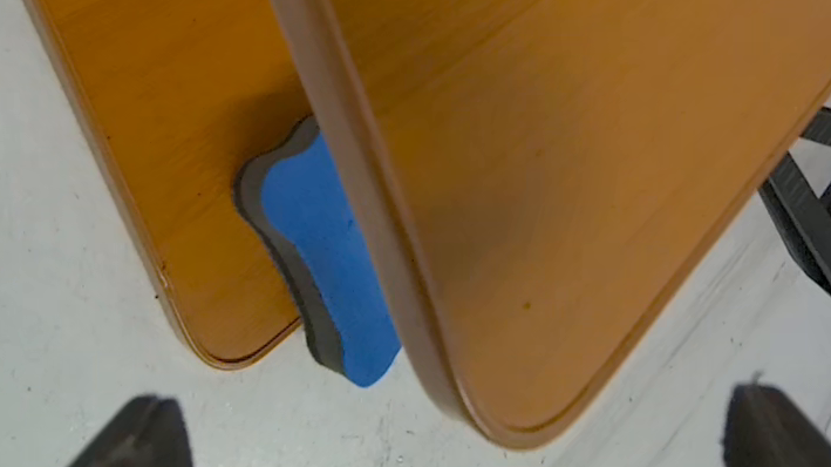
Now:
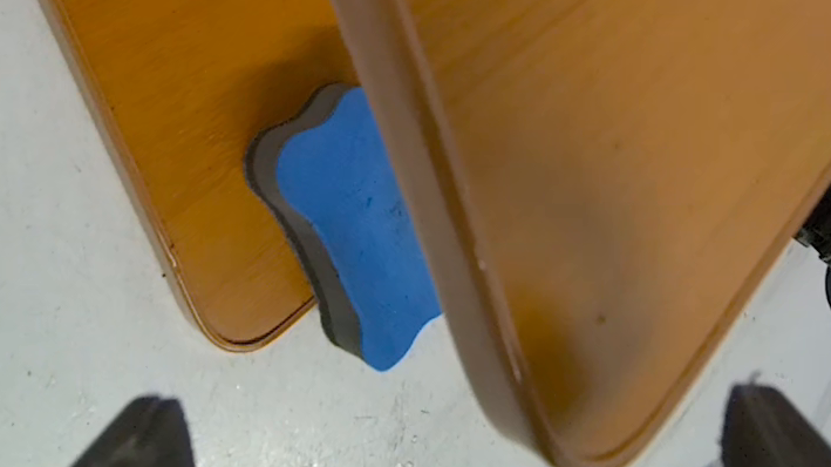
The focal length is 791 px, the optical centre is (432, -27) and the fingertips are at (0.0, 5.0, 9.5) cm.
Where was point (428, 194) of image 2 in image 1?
[365, 192]
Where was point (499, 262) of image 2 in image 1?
[429, 250]
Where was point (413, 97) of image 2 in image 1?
[348, 108]
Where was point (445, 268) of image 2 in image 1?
[384, 257]
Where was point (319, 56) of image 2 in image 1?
[303, 89]
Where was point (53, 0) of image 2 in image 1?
[54, 38]
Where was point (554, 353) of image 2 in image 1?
[484, 333]
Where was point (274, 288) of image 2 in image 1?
[261, 308]
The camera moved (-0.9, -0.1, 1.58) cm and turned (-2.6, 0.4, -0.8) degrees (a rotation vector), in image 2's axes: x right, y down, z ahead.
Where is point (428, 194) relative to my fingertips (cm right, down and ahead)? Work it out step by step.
Same point in image 1: (365, 192)
Lens distortion: small
Without the rotation = (365, 192) rotated by (2.6, -0.4, 0.8) degrees = (357, 153)
Parallax in x = 357 - 428 = -71 px
Pixels from centre = 357 - 432 = -75 px
Depth = (focal length * move right - pixels from centre * move ahead) / parallax = (791 * (-0.9) - (-75) * 1.58) / (-71) = (-711.9 - (-118.5)) / (-71) = -593.4 / (-71) = 8.4 cm
Right of the camera = (x - centre x) * depth / focal length = (428 - 432) * 8.4 / 791 = 0.0 cm
Down from the camera = (y - centre y) * depth / focal length = (194 - (-27)) * 8.4 / 791 = 2.3 cm
Offset = (right, down, depth) - fingertips = (0.0, 2.3, 8.4) - (0.0, 5.0, 9.5) = (0.0, -2.7, -1.1) cm
Is that point where the fingertips would close? no
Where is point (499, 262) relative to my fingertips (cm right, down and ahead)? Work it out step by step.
Same point in image 1: (429, 250)
Lens distortion: small
Without the rotation = (429, 250) rotated by (2.6, -0.4, 0.8) degrees = (420, 210)
Parallax in x = 420 - 499 = -79 px
Pixels from centre = 420 - 432 = -12 px
Depth = (focal length * move right - pixels from centre * move ahead) / parallax = (791 * (-0.9) - (-12) * 1.58) / (-79) = (-711.9 - (-18.96)) / (-79) = -692.94 / (-79) = 8.8 cm
Right of the camera ~ 0.7 cm
Down from the camera ~ 3.0 cm
Offset = (right, down, depth) - fingertips = (0.7, 3.0, 8.8) - (0.0, 5.0, 9.5) = (0.7, -2.0, -0.7) cm
Is that point where the fingertips would close? no
